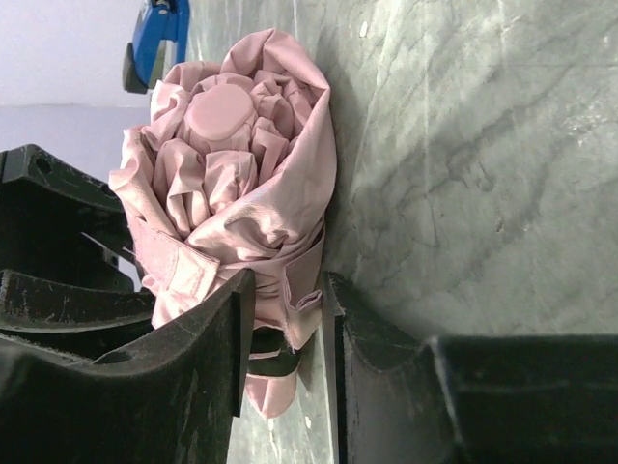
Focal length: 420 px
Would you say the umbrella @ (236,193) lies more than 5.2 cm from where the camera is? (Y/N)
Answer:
Y.
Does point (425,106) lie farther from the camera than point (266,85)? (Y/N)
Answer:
N.
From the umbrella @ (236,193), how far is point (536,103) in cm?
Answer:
Point (536,103) lies at a distance from the umbrella @ (236,193) of about 8.0 cm.
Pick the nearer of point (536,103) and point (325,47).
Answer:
Of point (536,103) and point (325,47), the one in front from the camera's view is point (536,103).
